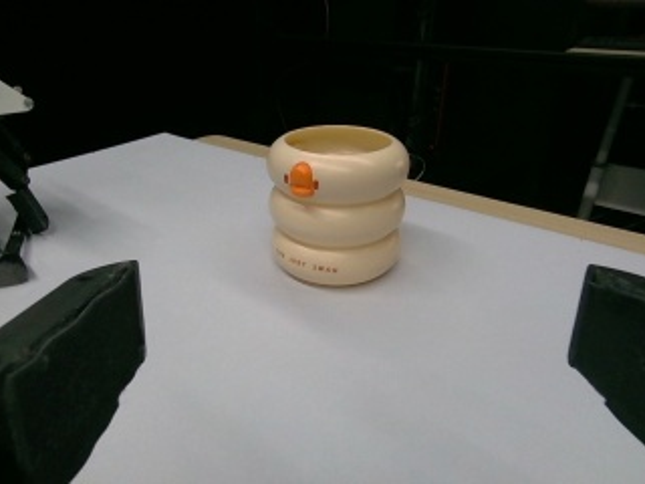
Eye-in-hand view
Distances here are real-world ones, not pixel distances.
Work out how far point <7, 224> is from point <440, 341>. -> about 407 millimeters
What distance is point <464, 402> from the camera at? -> about 231 millimeters
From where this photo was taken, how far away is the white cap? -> I don't see the white cap anywhere in the frame.
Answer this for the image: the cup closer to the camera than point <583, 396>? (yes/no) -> no
